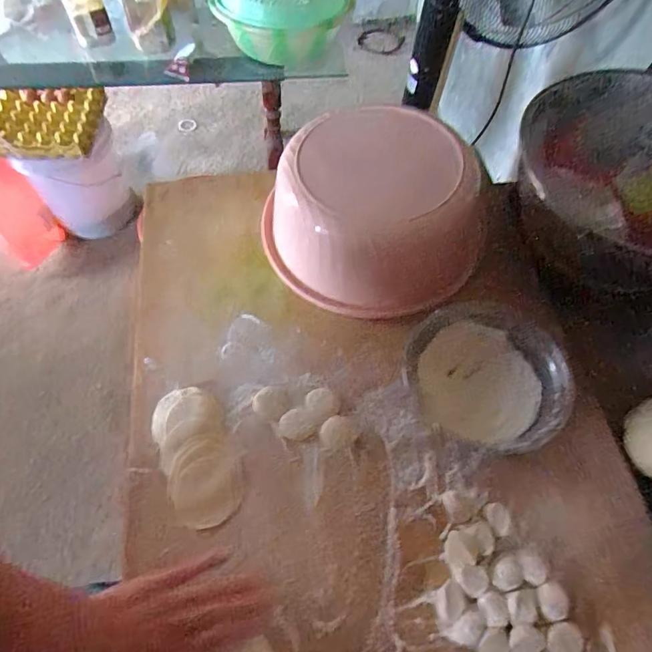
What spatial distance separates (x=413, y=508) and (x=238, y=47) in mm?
1201

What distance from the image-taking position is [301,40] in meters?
1.174

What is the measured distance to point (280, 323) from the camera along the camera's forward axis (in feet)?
2.101

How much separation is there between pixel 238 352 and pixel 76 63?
1.033 metres

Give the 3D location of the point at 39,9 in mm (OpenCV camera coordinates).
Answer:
(-720, -795, 1161)

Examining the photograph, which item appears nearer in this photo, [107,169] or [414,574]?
[414,574]

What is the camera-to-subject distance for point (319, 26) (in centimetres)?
118.5

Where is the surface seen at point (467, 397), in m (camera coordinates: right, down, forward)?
(0.175, 0.088, 0.570)

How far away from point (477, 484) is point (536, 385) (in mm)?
143

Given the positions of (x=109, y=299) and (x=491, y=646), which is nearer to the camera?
(x=491, y=646)

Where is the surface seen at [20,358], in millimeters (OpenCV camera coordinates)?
(-986, 104, 1493)

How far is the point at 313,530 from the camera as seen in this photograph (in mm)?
502

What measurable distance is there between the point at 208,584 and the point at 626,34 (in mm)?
1140

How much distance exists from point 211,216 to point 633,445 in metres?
0.655

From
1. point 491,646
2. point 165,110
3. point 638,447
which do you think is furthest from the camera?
point 165,110

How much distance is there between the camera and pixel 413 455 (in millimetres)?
538

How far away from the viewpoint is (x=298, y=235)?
643 mm

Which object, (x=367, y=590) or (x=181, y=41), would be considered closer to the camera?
(x=367, y=590)

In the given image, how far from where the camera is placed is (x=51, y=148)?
1.286 m

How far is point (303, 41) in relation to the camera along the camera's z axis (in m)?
1.192

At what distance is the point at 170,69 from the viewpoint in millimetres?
1133

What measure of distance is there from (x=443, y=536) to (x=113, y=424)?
1158 mm

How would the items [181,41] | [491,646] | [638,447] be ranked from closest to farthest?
[491,646] < [638,447] < [181,41]
